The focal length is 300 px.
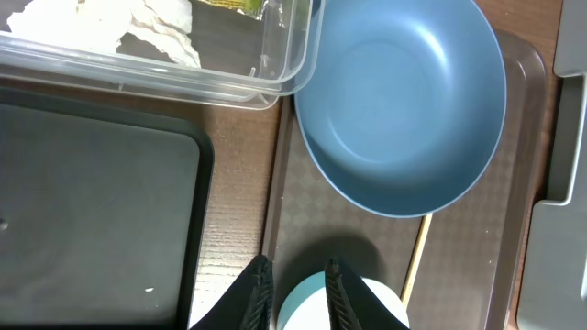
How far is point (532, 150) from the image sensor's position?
34.6 centimetres

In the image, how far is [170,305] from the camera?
0.797 ft

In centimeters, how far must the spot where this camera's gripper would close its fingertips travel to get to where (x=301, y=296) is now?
17.5

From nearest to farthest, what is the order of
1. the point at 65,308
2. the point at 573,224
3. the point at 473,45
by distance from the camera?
the point at 65,308, the point at 473,45, the point at 573,224

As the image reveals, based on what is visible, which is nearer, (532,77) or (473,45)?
(473,45)

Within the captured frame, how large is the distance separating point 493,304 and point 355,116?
288 millimetres

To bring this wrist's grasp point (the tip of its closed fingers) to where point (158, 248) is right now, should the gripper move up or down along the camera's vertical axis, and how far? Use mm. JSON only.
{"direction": "down", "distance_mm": 33}

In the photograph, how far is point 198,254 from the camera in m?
0.239

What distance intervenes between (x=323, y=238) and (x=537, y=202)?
0.921ft

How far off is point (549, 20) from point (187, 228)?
17.95 inches

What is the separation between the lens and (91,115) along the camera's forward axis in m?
0.211

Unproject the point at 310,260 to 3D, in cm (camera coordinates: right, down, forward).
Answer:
(1.4, 8.9, 27.7)

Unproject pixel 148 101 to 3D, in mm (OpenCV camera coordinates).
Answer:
(-113, -49, 228)

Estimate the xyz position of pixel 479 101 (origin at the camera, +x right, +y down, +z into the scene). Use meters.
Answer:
(0.174, -0.061, 0.280)

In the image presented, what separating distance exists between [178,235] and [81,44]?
151mm

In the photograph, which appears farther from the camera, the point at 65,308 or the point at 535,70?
the point at 535,70

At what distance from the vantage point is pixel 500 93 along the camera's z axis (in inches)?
10.53

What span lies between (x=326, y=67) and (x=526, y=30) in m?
0.255

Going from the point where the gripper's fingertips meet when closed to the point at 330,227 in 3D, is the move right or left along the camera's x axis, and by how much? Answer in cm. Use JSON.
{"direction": "right", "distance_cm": 3.4}

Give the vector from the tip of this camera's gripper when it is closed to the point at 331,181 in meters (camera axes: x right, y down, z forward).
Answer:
(0.028, -0.021, 0.130)

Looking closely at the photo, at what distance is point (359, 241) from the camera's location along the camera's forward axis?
0.956ft

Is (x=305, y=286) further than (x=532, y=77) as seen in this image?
No

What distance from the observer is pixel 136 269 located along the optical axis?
23.3 centimetres

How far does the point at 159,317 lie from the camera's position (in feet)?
0.792

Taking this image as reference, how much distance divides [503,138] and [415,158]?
0.127m

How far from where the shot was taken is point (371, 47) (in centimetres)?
27.7

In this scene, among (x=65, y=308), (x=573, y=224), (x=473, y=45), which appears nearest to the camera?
(x=65, y=308)
